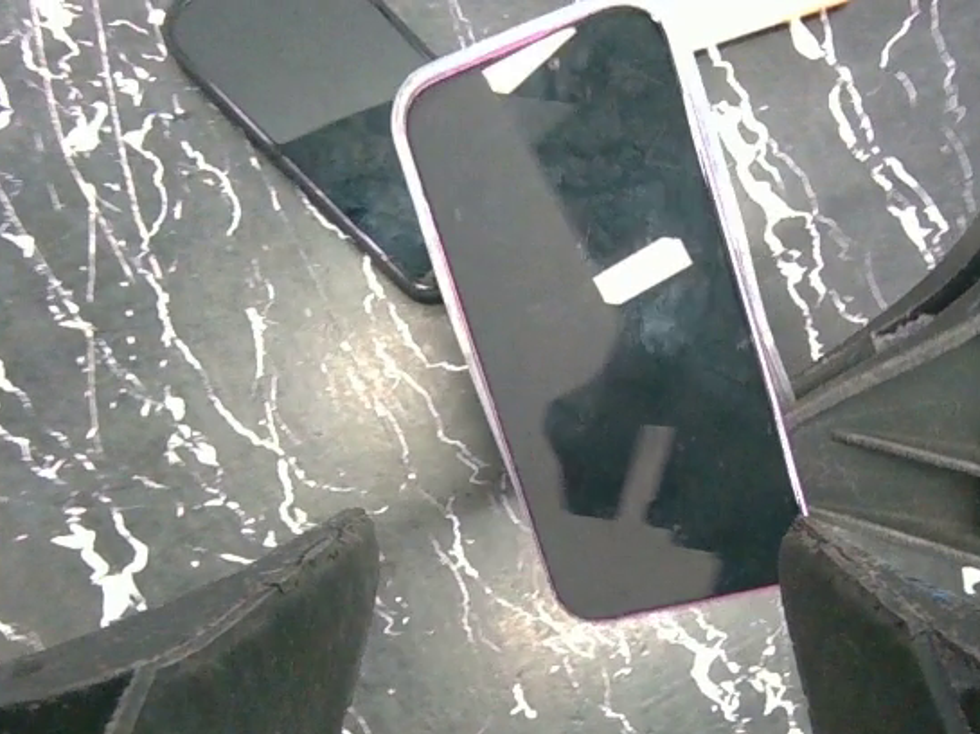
Straight-line distance, gripper fingertips to the bare black phone located at <302, 63>? Use a full sentence.
Answer: The bare black phone located at <302, 63> sits 25.0 centimetres from the gripper's fingertips.
